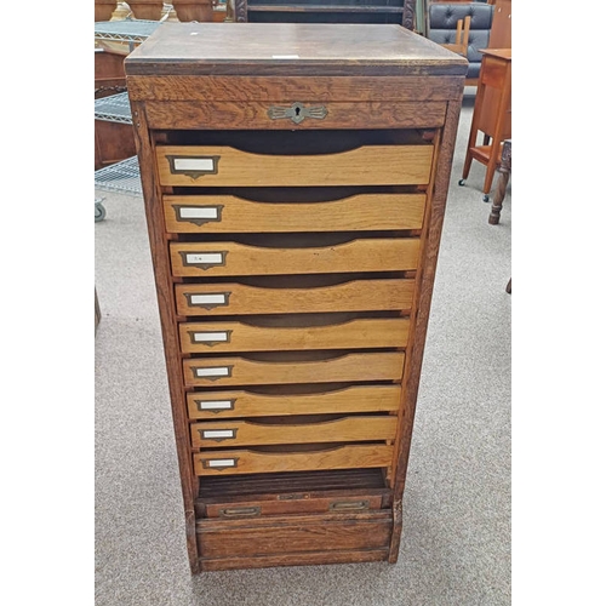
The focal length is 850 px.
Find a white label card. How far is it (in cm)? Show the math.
Pixel: (194, 164)
Edges: (175, 164), (213, 164)
Size in pixels = 213 - 175 = 38 px
True size ~ 6.4 cm
Distance from the camera = focal length * true size / size in pixels = 850 * 6.4 / 38 = 143.2 cm
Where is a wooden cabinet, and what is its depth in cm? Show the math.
Pixel: (295, 275)
Edges: (295, 28), (295, 561)
Size in pixels = 561 - 28 = 533 px
True size ~ 97.0 cm
Distance from the camera = focal length * true size / size in pixels = 850 * 97.0 / 533 = 154.7 cm
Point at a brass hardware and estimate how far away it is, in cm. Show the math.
Pixel: (297, 113)
Edges: (267, 113), (327, 112)
Size in pixels = sqrt((327 - 267)**2 + (113 - 112)**2) = 60 px
True size ~ 9.8 cm
Distance from the camera = focal length * true size / size in pixels = 850 * 9.8 / 60 = 138.8 cm
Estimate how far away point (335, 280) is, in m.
1.595
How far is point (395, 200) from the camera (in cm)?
147.2
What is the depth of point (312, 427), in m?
1.722
